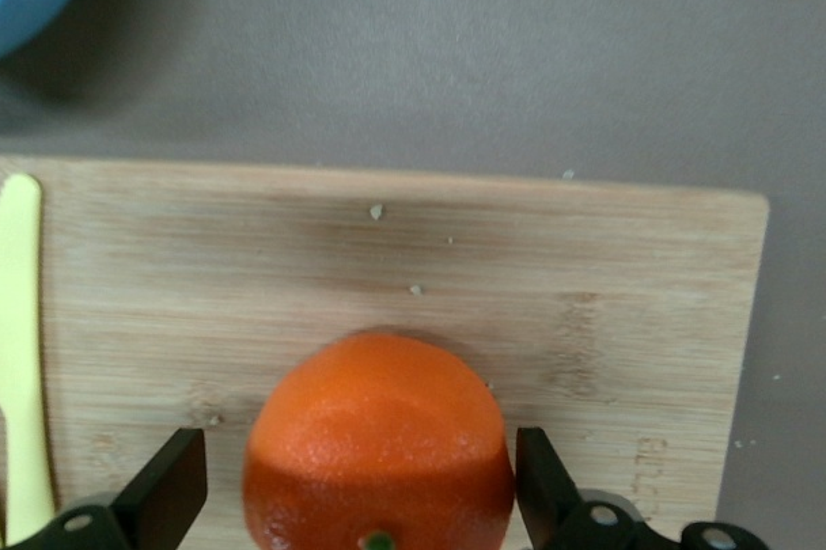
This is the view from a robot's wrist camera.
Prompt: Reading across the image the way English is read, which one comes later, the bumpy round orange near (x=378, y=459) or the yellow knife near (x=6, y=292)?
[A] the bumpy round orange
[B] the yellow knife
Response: A

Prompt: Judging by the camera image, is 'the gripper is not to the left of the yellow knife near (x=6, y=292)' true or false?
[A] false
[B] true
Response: B

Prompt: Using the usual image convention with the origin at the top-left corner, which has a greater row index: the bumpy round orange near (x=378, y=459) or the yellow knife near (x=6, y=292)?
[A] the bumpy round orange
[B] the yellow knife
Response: A

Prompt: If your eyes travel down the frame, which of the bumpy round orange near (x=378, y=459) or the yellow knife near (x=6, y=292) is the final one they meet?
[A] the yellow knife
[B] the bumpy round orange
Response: B

